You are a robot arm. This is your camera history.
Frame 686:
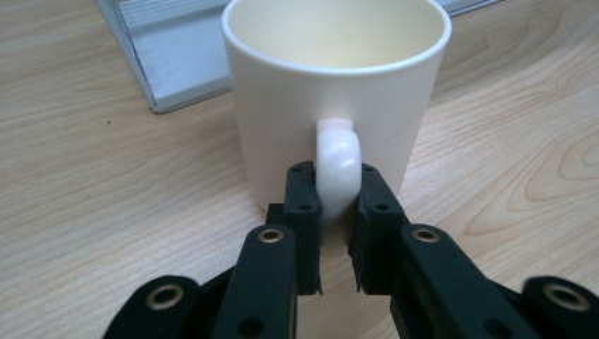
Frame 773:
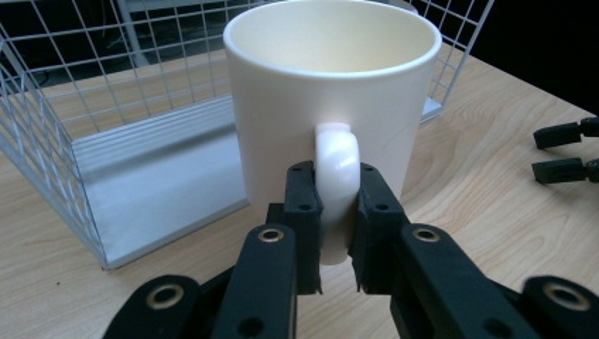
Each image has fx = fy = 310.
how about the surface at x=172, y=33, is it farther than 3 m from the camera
No
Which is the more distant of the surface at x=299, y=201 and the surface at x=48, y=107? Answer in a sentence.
Of the surface at x=299, y=201 and the surface at x=48, y=107, the one sitting further away is the surface at x=48, y=107.
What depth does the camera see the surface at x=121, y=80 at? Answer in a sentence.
The z-distance from the camera to the surface at x=121, y=80 is 0.400 m.
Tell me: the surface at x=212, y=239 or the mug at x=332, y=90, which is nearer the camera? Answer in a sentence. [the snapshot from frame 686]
Of the surface at x=212, y=239 and the mug at x=332, y=90, the camera is closer to the mug at x=332, y=90.
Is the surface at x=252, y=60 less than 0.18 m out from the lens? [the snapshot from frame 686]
Yes
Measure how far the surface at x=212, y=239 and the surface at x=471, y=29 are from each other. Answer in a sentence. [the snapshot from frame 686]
The 3D distance between the surface at x=212, y=239 and the surface at x=471, y=29 comes to 0.286 m.
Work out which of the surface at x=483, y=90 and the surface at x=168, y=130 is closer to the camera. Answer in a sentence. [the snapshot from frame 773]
Of the two, the surface at x=483, y=90 and the surface at x=168, y=130, the one nearest the camera is the surface at x=168, y=130.
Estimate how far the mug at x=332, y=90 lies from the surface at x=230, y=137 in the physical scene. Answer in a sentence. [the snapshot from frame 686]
From the surface at x=230, y=137 to the mug at x=332, y=90 it is 0.129 m.
